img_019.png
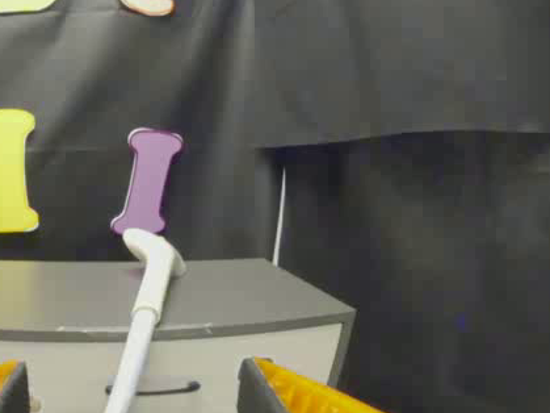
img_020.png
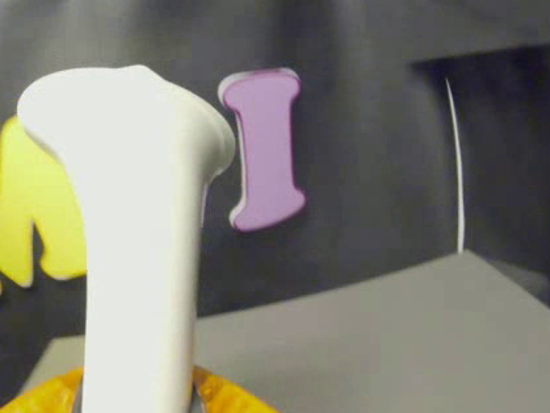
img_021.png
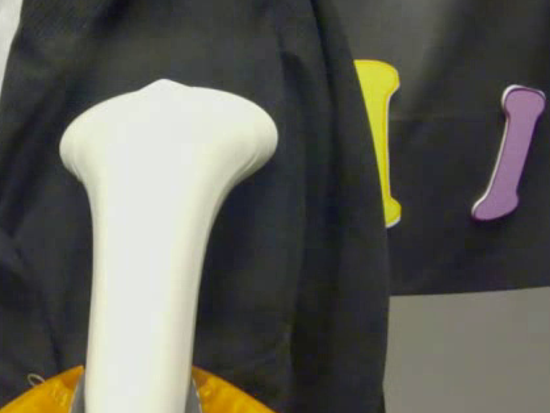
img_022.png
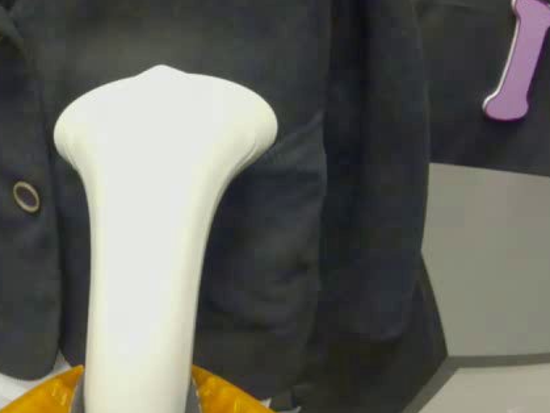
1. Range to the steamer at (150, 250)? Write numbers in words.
Twelve centimetres.
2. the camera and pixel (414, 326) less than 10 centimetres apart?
No.
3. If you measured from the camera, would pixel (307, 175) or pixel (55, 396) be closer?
Pixel (55, 396).
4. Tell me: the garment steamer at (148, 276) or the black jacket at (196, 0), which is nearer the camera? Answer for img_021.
The garment steamer.
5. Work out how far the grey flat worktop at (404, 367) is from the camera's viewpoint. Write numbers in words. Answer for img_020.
Thirty-three centimetres.
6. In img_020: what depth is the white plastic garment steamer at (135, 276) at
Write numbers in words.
Twelve centimetres.
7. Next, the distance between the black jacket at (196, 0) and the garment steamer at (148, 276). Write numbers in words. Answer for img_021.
Nineteen centimetres.
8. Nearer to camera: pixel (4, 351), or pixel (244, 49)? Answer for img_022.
Pixel (244, 49).
